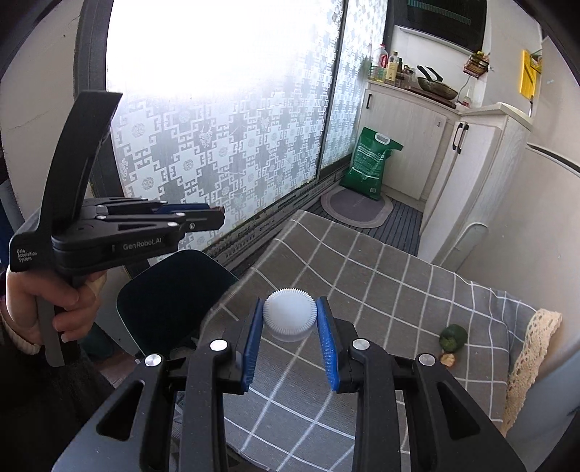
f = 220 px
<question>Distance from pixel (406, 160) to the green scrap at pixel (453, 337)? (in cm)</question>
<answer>131.7</answer>
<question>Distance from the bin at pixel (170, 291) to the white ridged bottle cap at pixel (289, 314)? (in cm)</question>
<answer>43.6</answer>
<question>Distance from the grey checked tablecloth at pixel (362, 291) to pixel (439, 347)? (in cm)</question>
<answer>9.9</answer>
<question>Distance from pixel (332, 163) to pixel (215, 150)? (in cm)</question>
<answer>93.1</answer>
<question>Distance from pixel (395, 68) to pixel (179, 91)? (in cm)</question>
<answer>130.3</answer>
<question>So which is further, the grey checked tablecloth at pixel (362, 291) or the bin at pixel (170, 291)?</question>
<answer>bin</answer>
